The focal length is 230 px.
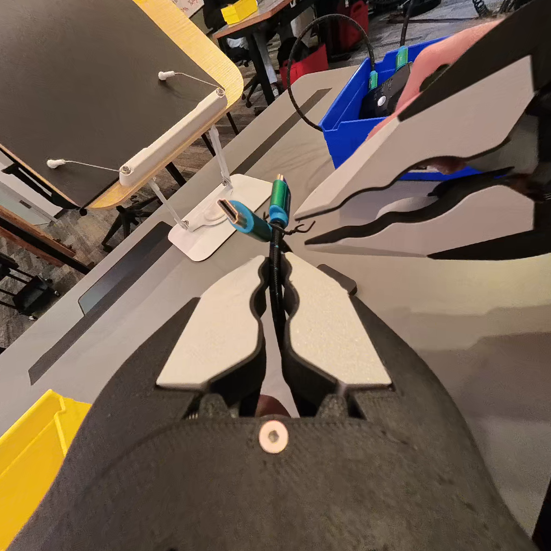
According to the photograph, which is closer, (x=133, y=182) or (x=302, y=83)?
(x=133, y=182)

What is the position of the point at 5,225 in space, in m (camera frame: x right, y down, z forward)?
(-1.598, -0.297, 1.375)

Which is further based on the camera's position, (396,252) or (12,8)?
(12,8)

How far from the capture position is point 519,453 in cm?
17.6

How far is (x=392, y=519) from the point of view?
39 millimetres

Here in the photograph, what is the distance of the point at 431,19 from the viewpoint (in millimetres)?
2358

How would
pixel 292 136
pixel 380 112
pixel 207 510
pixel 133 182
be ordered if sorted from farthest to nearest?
pixel 292 136 > pixel 380 112 > pixel 133 182 > pixel 207 510

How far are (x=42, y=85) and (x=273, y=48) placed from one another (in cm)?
452.9

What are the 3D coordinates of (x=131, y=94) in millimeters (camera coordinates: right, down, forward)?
(-212, -266, 342)

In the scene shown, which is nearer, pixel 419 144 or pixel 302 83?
pixel 419 144

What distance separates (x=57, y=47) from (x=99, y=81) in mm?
75

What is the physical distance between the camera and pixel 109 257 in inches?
22.53

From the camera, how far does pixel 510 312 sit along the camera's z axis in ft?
0.739

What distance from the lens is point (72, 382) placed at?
15.20 inches

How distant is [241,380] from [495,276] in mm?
302

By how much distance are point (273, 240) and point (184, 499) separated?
0.352 feet

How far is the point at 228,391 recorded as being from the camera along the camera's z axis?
67mm

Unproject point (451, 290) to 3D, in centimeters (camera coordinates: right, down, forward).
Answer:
(19.3, 1.6, 25.5)

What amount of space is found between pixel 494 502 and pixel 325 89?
2.784 ft

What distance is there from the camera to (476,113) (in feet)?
0.270

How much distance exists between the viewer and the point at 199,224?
495 mm

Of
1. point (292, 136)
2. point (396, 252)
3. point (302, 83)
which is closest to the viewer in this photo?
point (396, 252)

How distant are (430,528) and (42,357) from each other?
644 mm
